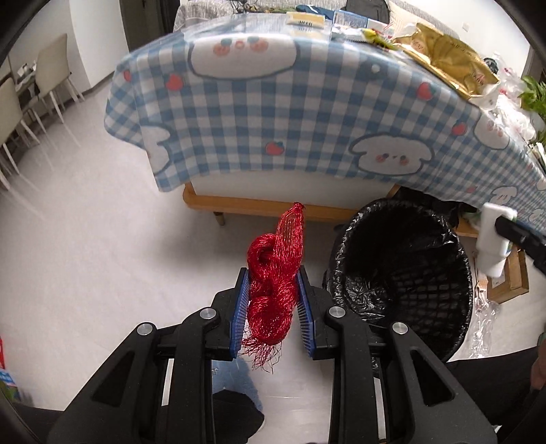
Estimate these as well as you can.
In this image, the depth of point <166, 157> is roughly 9.2 inches.
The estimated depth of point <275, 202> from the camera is 15.9 inches.
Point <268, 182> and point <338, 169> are 5.1 inches apart.
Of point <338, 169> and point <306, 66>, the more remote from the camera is point <338, 169>.
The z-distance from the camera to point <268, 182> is 14.1 inches.
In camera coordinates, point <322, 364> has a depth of 15.9 inches.
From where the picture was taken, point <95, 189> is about 24.5 inches away.
